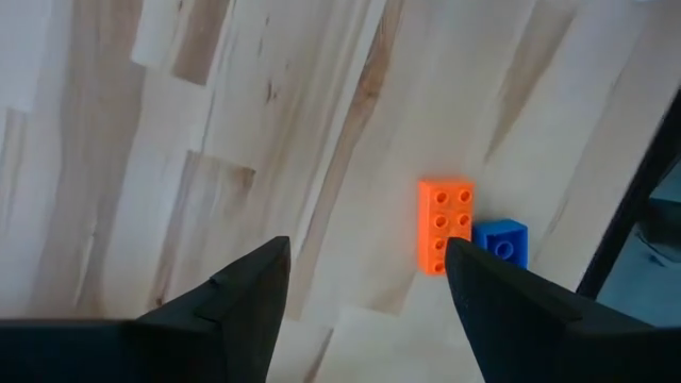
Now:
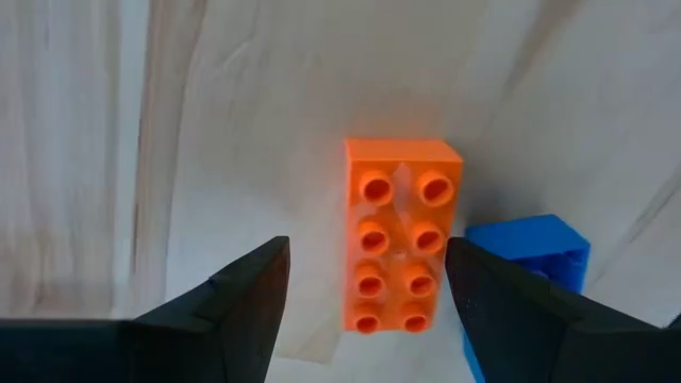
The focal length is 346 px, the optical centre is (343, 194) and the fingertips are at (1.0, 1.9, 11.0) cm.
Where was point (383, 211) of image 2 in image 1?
[443, 208]
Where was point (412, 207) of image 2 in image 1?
[455, 205]
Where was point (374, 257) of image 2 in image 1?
[441, 231]
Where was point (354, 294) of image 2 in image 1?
[433, 250]
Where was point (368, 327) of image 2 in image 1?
[440, 269]
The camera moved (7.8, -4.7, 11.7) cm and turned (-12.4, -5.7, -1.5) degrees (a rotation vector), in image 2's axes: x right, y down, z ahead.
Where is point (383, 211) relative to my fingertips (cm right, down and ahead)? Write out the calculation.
Match in image 1: (443, 208)
Lens distortion: small
Corrected for the turn = (443, 208) rotated by (12.4, 5.7, 1.5) degrees = (484, 135)
Shift in x = 484 - 383 = 101 px
Pixels from centre = 484 - 343 = 141 px
Depth = (focal length * move right - pixels from centre * move ahead) / shift = (346 * 7.8 - 141 * 11.7) / 101 = (2698.8 - 1649.7) / 101 = 1049.1 / 101 = 10.4 cm
Right of the camera = (x - centre x) * depth / focal length = (383 - 343) * 10.4 / 346 = 1.2 cm
Down from the camera = (y - centre y) * depth / focal length = (211 - 194) * 10.4 / 346 = 0.5 cm
From the fingertips = (right, down, depth) - fingertips = (1.2, 0.5, 10.4) - (1.0, 1.9, 11.0) = (0.2, -1.4, -0.6) cm
Between the fingers? maybe
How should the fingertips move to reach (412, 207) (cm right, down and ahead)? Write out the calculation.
Match in image 1: (455, 205)
Lens distortion: small
Corrected for the turn = (455, 205) rotated by (12.4, 5.7, 1.5) degrees = (497, 132)
Shift in x = 497 - 412 = 85 px
Pixels from centre = 497 - 343 = 154 px
Depth = (focal length * move right - pixels from centre * move ahead) / shift = (346 * 7.8 - 154 * 11.7) / 85 = (2698.8 - 1801.8) / 85 = 897 / 85 = 10.6 cm
Right of the camera = (x - centre x) * depth / focal length = (412 - 343) * 10.6 / 346 = 2.1 cm
Down from the camera = (y - centre y) * depth / focal length = (207 - 194) * 10.6 / 346 = 0.4 cm
From the fingertips = (right, down, depth) - fingertips = (2.1, 0.4, 10.6) - (1.0, 1.9, 11.0) = (1.1, -1.5, -0.4) cm
Between the fingers? maybe
